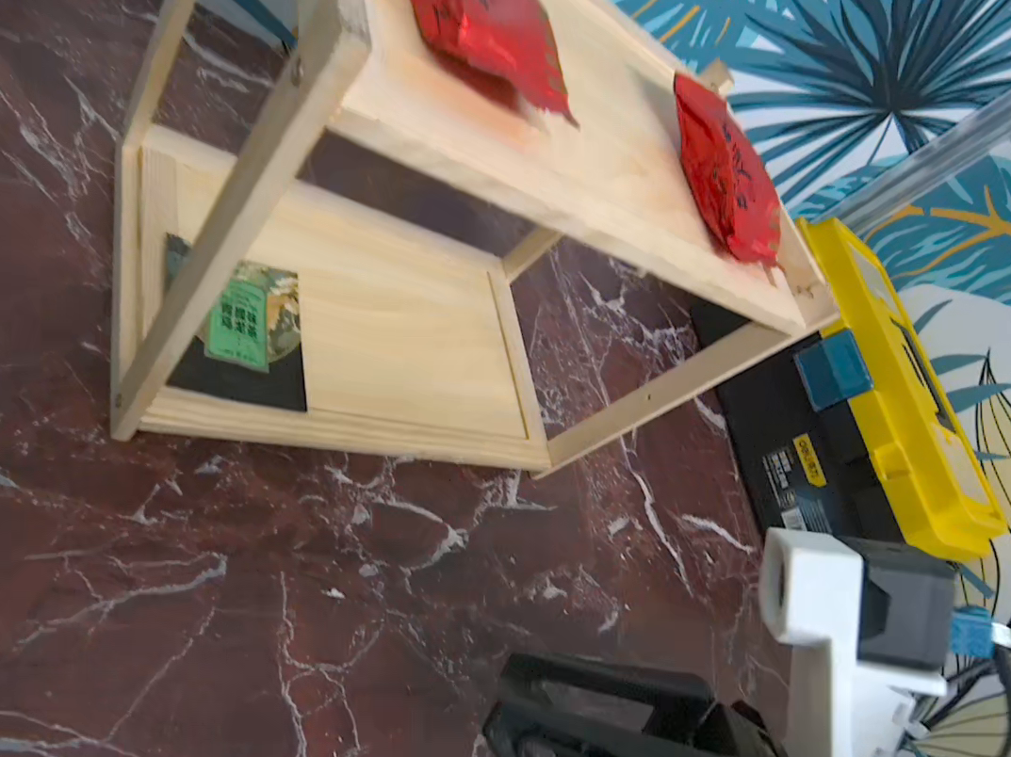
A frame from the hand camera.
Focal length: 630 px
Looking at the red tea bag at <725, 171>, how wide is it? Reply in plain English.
In reality, the red tea bag at <725, 171> is 3.6 cm wide.

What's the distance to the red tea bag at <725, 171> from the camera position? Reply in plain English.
The red tea bag at <725, 171> appears at a camera distance of 30.9 cm.

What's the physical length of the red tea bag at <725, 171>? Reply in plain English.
Along its longest axis, the red tea bag at <725, 171> measures 10.1 cm.

